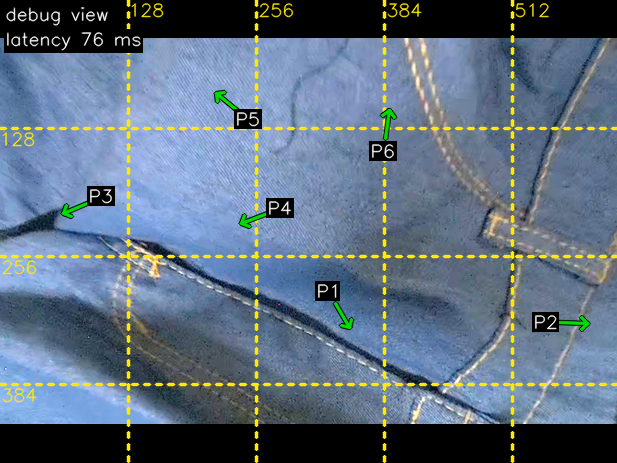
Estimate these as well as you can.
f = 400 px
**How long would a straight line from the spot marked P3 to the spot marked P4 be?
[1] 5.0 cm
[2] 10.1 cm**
[2]

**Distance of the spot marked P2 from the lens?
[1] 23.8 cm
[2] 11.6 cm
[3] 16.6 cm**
[3]

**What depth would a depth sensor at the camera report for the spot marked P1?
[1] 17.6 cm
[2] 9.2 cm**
[1]

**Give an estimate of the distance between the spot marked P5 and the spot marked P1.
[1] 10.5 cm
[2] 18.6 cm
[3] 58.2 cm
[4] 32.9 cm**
[1]

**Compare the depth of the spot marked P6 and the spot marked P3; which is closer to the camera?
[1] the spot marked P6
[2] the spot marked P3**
[1]

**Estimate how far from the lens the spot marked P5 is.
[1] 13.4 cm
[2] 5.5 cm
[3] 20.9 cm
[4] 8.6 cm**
[1]

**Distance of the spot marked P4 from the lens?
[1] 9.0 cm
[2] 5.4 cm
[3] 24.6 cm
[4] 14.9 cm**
[4]

